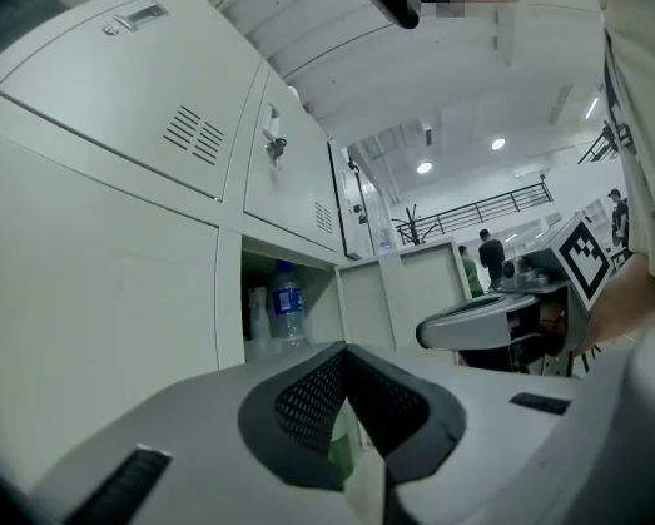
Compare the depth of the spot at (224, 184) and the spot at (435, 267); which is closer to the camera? spot at (224, 184)
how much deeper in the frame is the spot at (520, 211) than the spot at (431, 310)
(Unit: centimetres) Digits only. 369.0
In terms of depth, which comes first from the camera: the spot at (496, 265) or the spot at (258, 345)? spot at (258, 345)
